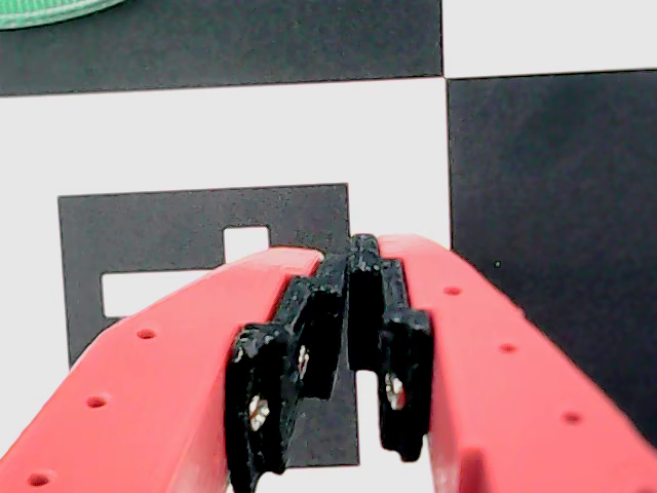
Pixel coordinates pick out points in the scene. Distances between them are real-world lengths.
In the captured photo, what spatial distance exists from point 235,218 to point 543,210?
0.126ft

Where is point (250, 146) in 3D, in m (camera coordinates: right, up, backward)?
(-0.013, 0.012, -0.084)

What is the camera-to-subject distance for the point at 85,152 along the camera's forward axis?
0.274 ft

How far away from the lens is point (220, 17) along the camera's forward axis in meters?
0.082

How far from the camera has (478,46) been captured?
0.271 feet

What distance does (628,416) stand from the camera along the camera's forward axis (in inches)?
3.34

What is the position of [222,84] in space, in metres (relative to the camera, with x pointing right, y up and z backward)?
(-0.016, 0.020, -0.083)

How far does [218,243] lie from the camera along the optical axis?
8.4 centimetres

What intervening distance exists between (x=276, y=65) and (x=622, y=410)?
0.205ft

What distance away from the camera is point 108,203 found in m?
0.084

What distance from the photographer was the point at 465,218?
0.084 meters

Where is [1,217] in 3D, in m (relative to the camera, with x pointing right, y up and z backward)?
(-0.045, 0.003, -0.084)

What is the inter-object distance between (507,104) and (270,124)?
3.0 cm

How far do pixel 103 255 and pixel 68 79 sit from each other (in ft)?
0.075

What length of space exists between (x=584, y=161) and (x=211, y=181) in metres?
0.047

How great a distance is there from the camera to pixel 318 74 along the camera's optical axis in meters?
0.083

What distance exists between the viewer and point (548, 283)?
0.277 ft
